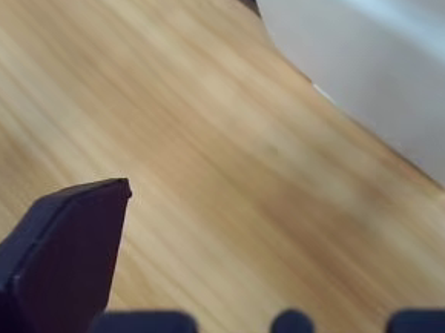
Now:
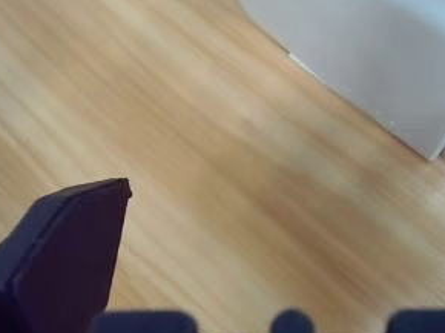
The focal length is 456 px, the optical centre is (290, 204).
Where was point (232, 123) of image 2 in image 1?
[258, 149]
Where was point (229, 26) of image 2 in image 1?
[257, 57]
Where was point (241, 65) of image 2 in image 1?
[268, 94]
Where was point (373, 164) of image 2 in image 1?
[393, 193]
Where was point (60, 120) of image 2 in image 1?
[93, 141]
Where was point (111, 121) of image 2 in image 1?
[141, 144]
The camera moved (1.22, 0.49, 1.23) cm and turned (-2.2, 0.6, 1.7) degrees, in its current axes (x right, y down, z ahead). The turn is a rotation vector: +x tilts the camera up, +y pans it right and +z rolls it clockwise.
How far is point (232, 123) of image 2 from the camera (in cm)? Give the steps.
Match in image 1: (258, 149)
Lens distortion: small
With the camera's turn undone = (258, 149) rotated by (2.2, -0.6, -1.7) degrees = (251, 132)
Disparity in x = 251 - 232 = 19 px
Pixels from centre = 251 - 290 = -39 px
Depth = (focal length * move right - pixels from centre * move ahead) / disparity = (456 * 1.22 - (-39) * 1.23) / 19 = (556.32 - (-47.97)) / 19 = 604.29 / 19 = 31.8 cm
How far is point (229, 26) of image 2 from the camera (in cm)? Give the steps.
Match in image 1: (257, 57)
Lens distortion: small
With the camera's turn undone = (257, 57) rotated by (2.2, -0.6, -1.7) degrees = (247, 38)
Disparity in x = 247 - 229 = 18 px
Pixels from centre = 247 - 290 = -43 px
Depth = (focal length * move right - pixels from centre * move ahead) / disparity = (456 * 1.22 - (-43) * 1.23) / 18 = (556.32 - (-52.89)) / 18 = 609.21 / 18 = 33.8 cm
